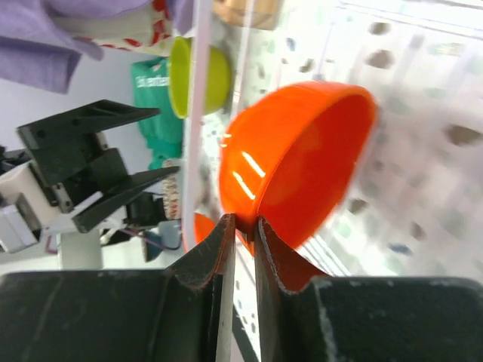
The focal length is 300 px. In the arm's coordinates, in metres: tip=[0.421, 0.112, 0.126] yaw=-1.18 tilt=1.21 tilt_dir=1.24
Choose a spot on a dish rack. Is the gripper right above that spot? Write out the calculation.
Dish rack: pixel (408, 218)
Going straight down, the gripper lands at: (399, 195)
Offset right in the image ≈ 0.009 m
Offset up in the image ≈ -0.013 m
Image right, in the arm's axes = (cos(yaw), sin(yaw)) = (cos(-1.18), sin(-1.18)) = (0.381, -0.925)
Image up, in the arm's axes = (-sin(yaw), cos(yaw)) = (0.925, 0.381)
Move = offset right * image right + offset up * image up = 0.009 * (0.381, -0.925) + (-0.013) * (0.925, 0.381) = (-0.009, -0.013) m
Goal = tip + move = (0.421, 0.112) + (-0.009, -0.013) = (0.412, 0.099) m
Distance to move = sqrt((-0.009)^2 + (-0.013)^2) = 0.016 m
Lined up (within 0.02 m)? 0.016 < 0.02, so yes
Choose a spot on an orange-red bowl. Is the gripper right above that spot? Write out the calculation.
Orange-red bowl: pixel (309, 152)
Going straight down, the gripper lands at: (399, 195)
Offset right in the image ≈ -0.038 m
Offset up in the image ≈ 0.028 m
Image right, in the arm's axes = (cos(yaw), sin(yaw)) = (cos(-1.18), sin(-1.18)) = (0.381, -0.925)
Image up, in the arm's axes = (-sin(yaw), cos(yaw)) = (0.925, 0.381)
Move = offset right * image right + offset up * image up = -0.038 * (0.381, -0.925) + 0.028 * (0.925, 0.381) = (0.011, 0.046) m
Goal = tip + move = (0.421, 0.112) + (0.011, 0.046) = (0.432, 0.158) m
Distance to move = sqrt(0.011^2 + 0.046^2) = 0.047 m
Lined up (within 0.02 m)? 0.047 >= 0.02, so no
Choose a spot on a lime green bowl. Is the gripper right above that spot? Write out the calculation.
Lime green bowl: pixel (219, 79)
Going straight down, the gripper lands at: (399, 195)
Offset right in the image ≈ -0.268 m
Offset up in the image ≈ 0.105 m
Image right, in the arm's axes = (cos(yaw), sin(yaw)) = (cos(-1.18), sin(-1.18)) = (0.381, -0.925)
Image up, in the arm's axes = (-sin(yaw), cos(yaw)) = (0.925, 0.381)
Move = offset right * image right + offset up * image up = -0.268 * (0.381, -0.925) + 0.105 * (0.925, 0.381) = (-0.005, 0.288) m
Goal = tip + move = (0.421, 0.112) + (-0.005, 0.288) = (0.416, 0.400) m
Distance to move = sqrt((-0.005)^2 + 0.288^2) = 0.288 m
Lined up (within 0.02 m)? 0.288 >= 0.02, so no
